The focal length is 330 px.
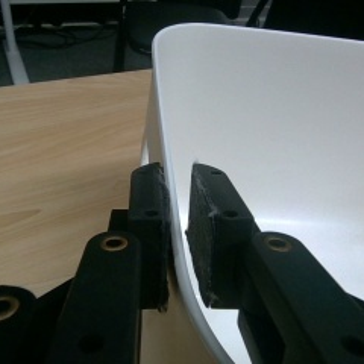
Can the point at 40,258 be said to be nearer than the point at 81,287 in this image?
No

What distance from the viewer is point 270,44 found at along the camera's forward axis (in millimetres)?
214

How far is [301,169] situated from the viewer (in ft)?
0.87

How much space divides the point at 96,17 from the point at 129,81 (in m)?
1.88

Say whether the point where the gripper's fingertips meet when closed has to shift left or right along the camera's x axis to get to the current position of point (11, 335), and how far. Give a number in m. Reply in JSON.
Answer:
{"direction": "left", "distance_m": 0.025}

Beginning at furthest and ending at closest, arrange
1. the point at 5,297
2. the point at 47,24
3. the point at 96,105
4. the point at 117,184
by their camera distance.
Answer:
the point at 47,24 > the point at 96,105 > the point at 117,184 > the point at 5,297

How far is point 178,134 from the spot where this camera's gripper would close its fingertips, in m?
0.12

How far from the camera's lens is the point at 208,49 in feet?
0.68

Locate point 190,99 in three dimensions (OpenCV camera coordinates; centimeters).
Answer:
(0.5, -5.4, 21.9)

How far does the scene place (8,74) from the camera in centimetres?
146.1

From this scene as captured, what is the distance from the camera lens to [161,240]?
7.9 centimetres

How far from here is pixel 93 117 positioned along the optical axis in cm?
35.0

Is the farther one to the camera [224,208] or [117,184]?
[117,184]

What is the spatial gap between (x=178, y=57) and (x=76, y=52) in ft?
5.75

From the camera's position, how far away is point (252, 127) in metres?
0.24

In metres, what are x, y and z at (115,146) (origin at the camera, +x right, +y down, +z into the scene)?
(-0.066, -0.036, 0.323)

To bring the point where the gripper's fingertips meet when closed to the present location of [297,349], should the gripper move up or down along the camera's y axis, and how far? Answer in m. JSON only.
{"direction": "down", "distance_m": 0.020}

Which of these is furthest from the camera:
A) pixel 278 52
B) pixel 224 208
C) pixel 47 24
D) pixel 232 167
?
pixel 47 24

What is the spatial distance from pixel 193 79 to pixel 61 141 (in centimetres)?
16.2

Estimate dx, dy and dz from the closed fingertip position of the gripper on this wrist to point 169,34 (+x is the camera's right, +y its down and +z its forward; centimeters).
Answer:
(-0.5, -9.4, 7.8)

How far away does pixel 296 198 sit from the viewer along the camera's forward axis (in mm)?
277

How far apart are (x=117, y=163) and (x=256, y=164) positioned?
12.7cm

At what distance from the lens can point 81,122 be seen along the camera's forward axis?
341mm

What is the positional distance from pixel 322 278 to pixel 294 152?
204 mm

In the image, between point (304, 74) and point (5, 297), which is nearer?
point (5, 297)

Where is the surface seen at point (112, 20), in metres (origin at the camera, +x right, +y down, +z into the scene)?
(-0.442, -1.030, 2.057)

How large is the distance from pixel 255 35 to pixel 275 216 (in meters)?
0.14
